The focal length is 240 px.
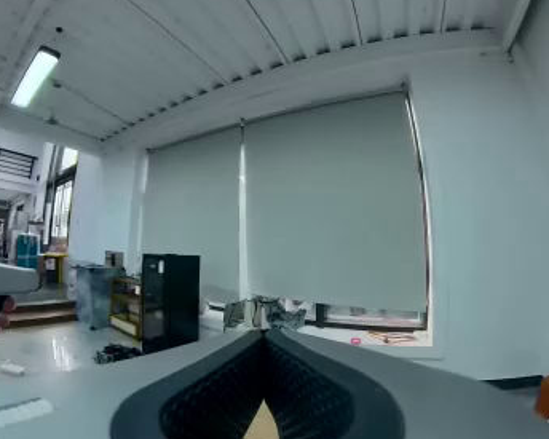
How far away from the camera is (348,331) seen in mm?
1959

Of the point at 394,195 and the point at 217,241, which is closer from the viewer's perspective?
the point at 394,195

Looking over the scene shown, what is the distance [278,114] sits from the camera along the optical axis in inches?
97.20

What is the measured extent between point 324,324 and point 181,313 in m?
1.31

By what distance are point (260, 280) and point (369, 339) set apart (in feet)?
3.78

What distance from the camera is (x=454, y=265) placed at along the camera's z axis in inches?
59.23

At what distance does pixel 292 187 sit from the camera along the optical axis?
231.7 centimetres

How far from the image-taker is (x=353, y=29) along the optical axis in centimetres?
167.8

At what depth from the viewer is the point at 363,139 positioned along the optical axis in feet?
6.75

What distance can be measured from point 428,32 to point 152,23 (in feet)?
7.80

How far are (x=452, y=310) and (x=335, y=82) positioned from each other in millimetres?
2160

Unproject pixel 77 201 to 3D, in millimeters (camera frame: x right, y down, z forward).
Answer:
(-3997, -337, 3991)

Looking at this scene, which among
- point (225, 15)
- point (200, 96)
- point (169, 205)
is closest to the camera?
point (225, 15)

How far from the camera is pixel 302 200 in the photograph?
226.0 cm

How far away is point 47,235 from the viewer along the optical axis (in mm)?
5386

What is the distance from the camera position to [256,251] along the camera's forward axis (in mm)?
2433

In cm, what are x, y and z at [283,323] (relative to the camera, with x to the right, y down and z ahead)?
(7.9, 88.2, 194.8)

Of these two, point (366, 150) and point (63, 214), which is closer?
point (366, 150)

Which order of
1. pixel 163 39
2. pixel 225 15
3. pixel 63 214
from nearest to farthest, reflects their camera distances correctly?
pixel 225 15 → pixel 163 39 → pixel 63 214

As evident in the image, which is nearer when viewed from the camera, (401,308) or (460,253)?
(460,253)

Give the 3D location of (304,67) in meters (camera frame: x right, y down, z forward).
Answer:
(0.296, -1.452, 2.057)

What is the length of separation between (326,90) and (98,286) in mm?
3519

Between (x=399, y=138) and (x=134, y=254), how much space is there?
355.0cm
